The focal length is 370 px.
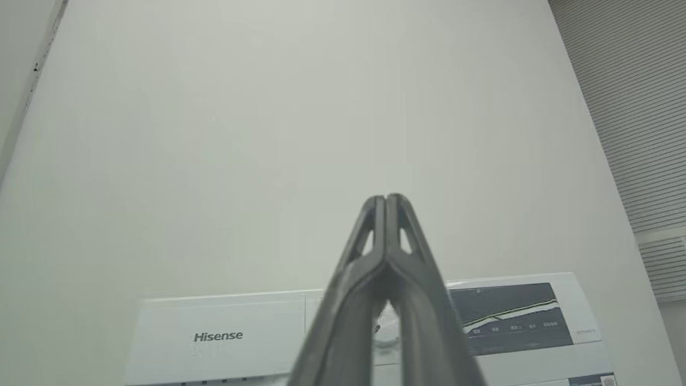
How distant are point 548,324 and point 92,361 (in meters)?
1.001

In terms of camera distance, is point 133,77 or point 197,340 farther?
point 133,77

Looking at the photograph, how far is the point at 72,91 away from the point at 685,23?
2.417 meters

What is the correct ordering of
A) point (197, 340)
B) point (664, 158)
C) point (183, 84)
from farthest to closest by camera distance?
point (664, 158) → point (183, 84) → point (197, 340)

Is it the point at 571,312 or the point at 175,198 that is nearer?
the point at 571,312

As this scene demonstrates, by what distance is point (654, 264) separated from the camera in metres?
1.391

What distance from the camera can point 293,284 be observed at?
1.009m

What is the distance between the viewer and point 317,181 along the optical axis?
110.7cm

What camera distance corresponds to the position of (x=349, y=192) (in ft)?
3.584

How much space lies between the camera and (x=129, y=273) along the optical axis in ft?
3.318

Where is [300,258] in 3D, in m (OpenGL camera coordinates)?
(-0.112, -0.178, -1.036)

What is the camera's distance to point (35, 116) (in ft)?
3.746

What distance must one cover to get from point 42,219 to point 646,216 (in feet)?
7.081

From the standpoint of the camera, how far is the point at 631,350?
3.328 feet

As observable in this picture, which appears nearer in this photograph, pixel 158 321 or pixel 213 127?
pixel 158 321

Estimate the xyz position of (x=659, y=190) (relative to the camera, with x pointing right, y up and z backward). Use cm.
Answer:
(138.4, 0.7, -144.2)

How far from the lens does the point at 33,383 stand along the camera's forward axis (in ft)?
3.025

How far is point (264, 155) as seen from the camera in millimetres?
1095

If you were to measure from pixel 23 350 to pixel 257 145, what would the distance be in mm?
730

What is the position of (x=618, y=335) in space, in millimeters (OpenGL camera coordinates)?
(833, -437, -1023)

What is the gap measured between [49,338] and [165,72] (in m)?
0.738

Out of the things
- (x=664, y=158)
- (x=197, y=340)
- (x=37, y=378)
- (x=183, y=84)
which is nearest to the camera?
(x=197, y=340)

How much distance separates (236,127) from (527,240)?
901mm
